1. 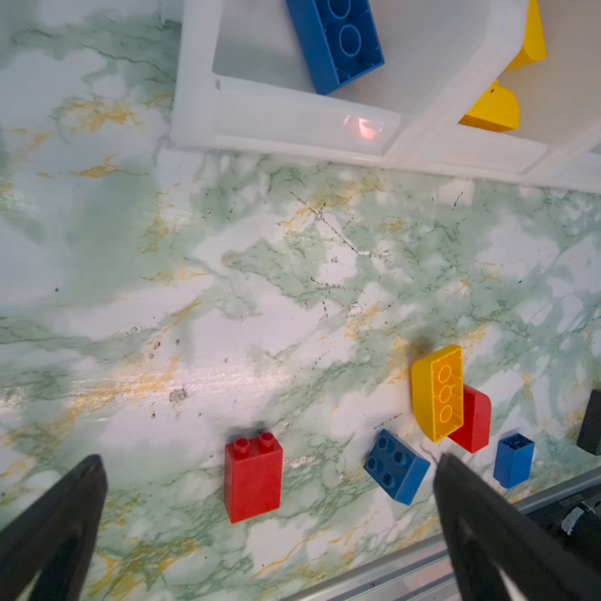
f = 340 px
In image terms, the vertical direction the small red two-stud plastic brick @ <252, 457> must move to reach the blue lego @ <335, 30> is up.
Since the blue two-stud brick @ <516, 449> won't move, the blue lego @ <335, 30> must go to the right in the image to meet it.
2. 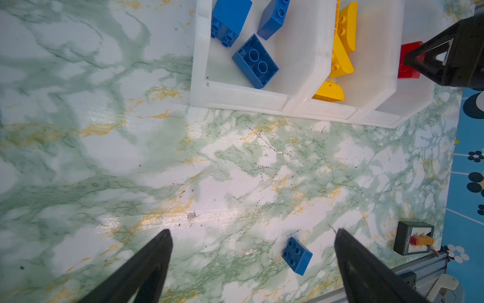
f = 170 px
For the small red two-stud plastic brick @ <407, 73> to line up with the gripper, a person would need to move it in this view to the left.
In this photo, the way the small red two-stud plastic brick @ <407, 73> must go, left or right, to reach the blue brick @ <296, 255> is left.
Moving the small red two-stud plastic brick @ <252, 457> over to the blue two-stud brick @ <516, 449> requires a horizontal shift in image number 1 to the right.
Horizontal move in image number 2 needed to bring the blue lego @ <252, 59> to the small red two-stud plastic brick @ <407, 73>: right.
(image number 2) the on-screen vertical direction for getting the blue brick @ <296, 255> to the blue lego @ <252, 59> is up
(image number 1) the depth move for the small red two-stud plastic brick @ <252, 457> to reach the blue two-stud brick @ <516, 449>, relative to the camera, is farther
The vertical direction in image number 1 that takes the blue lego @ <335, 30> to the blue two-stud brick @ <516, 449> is down.
